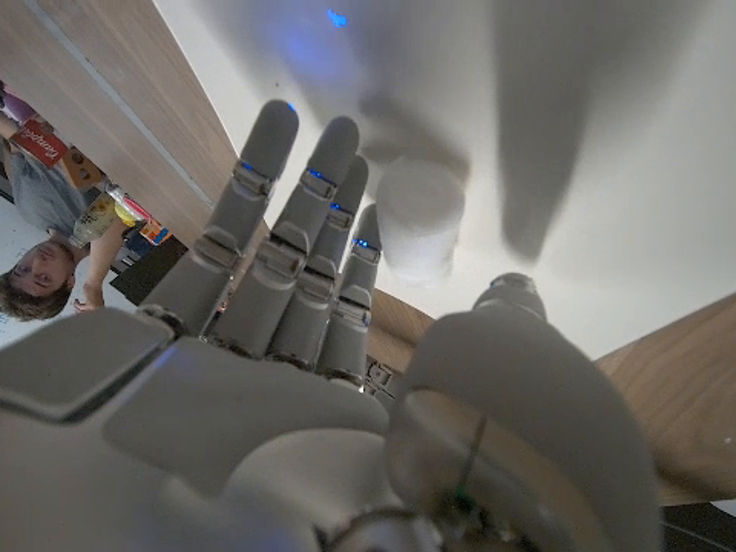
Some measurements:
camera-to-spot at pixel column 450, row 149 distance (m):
0.125
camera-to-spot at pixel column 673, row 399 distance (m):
0.207
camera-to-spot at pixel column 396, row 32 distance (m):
0.102
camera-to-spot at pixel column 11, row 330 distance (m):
1.473
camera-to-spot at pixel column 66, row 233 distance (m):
1.192
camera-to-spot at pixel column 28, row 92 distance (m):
0.349
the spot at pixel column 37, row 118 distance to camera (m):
0.553
